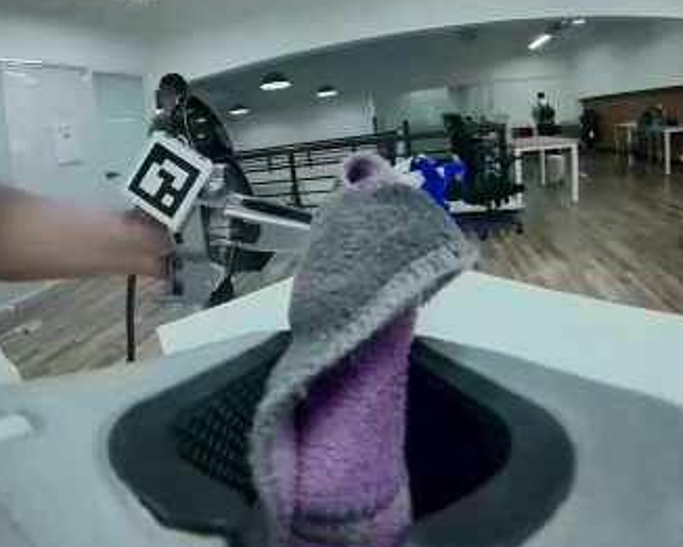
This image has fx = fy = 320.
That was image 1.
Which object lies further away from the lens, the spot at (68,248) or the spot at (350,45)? the spot at (350,45)
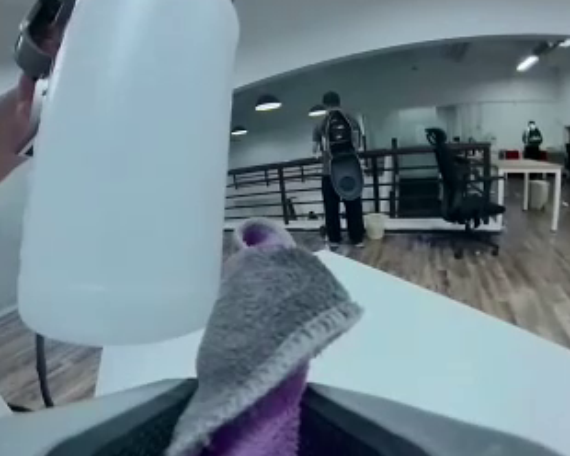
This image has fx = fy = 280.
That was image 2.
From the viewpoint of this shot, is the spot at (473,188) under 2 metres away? nope
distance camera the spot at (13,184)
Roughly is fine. 2.3 metres
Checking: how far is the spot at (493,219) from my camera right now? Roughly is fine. 2.9 metres
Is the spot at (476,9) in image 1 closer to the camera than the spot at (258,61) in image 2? yep
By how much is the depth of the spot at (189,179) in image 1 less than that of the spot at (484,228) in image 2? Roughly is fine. 2.6 metres
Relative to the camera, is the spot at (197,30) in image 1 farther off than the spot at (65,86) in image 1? yep
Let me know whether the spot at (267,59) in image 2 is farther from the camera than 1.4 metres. yep
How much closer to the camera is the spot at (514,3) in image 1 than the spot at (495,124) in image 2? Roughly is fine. 2.0 metres
